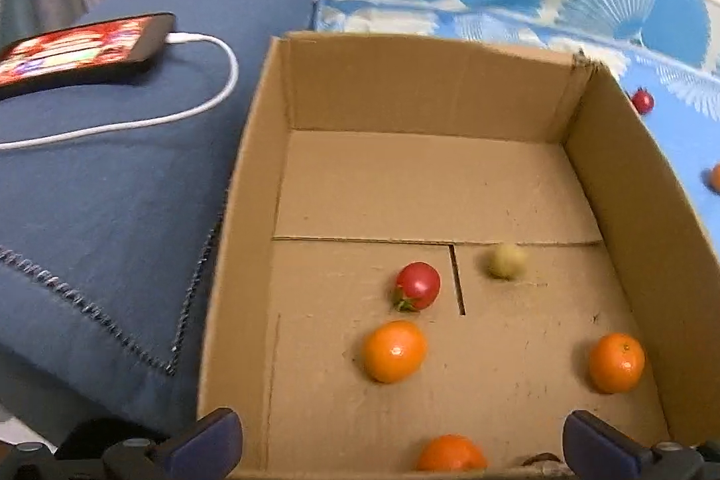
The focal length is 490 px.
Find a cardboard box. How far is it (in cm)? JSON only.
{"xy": [671, 224], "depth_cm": 30.2}
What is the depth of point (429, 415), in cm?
29.7
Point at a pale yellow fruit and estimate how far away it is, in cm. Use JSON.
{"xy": [507, 260], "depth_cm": 35.7}
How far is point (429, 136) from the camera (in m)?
0.445
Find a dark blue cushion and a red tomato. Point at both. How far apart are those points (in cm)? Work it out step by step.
Dark blue cushion: pixel (88, 211), depth ≈ 22.0 cm
Red tomato: pixel (418, 285), depth ≈ 32.7 cm
Offset across the image ≈ 18.1 cm
Depth offset = 32.7 − 22.0 = 10.7 cm
Distance = √(offset across the image² + depth offset²) = √(18.1² + 10.7²) = 21.0 cm
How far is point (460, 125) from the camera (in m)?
0.439
